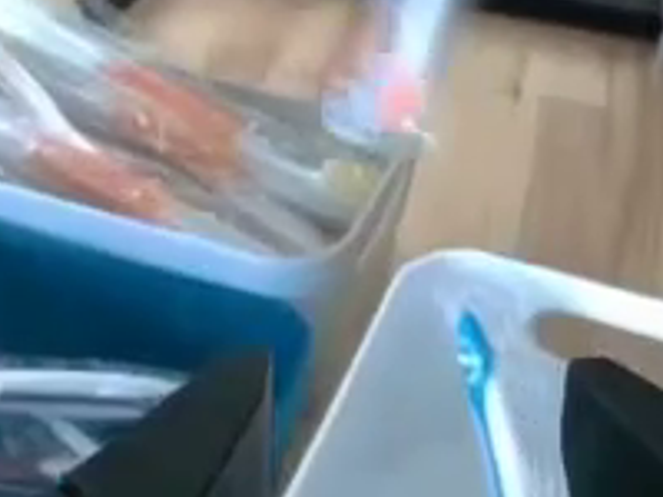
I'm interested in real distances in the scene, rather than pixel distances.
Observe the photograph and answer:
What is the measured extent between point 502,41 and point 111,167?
321 millimetres

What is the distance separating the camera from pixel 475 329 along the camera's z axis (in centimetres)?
30.6

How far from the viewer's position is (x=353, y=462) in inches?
11.96

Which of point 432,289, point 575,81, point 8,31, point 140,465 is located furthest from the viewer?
point 575,81

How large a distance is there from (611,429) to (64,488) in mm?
44

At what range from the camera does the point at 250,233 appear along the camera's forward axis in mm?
379

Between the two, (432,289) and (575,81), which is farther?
(575,81)

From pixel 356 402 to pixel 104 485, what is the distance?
0.729 feet

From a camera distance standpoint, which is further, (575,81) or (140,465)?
(575,81)

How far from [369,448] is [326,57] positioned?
1.064 ft

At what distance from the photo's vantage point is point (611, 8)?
640mm

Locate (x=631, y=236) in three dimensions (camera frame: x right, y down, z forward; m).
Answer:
(0.135, -0.005, 0.484)

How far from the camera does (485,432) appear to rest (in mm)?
294

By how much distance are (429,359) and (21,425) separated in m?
0.124

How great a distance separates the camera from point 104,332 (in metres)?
0.351

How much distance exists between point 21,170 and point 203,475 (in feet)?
0.998

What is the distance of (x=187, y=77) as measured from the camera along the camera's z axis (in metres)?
0.428

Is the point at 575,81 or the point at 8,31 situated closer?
the point at 8,31

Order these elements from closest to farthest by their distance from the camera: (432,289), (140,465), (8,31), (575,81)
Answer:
(140,465)
(432,289)
(8,31)
(575,81)

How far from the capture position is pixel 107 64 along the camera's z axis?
0.401 m

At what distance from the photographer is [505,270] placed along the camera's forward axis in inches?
12.87

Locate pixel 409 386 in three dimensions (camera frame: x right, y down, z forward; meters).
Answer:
(0.024, 0.042, 0.333)

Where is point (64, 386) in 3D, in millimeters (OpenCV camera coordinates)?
(-79, 41, 319)
